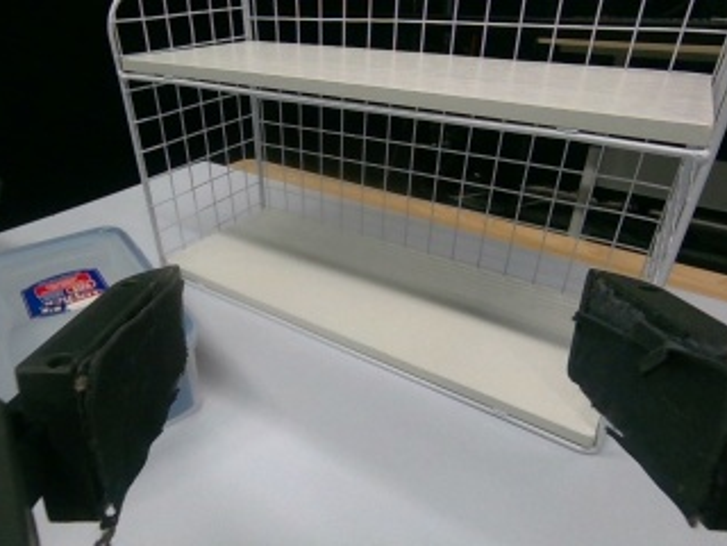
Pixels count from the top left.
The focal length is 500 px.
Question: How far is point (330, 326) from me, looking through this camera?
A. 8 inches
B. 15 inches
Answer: B

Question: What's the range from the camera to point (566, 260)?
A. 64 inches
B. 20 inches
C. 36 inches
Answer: B

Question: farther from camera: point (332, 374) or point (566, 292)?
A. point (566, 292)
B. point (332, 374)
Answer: A

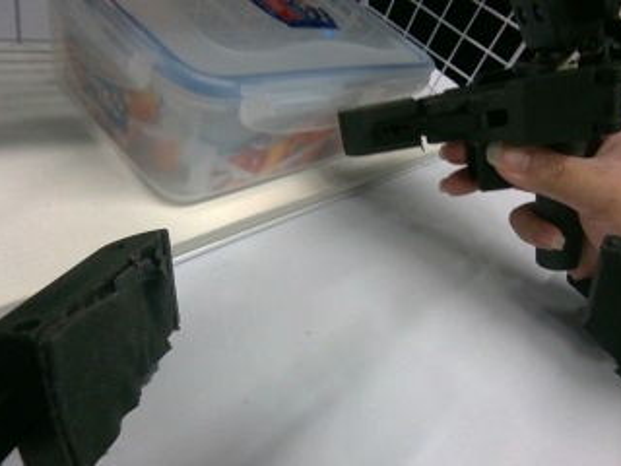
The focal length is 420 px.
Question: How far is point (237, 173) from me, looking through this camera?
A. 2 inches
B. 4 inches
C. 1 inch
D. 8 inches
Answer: D

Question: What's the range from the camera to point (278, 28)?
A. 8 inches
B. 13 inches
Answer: A

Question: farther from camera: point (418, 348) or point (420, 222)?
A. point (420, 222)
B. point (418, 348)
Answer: A

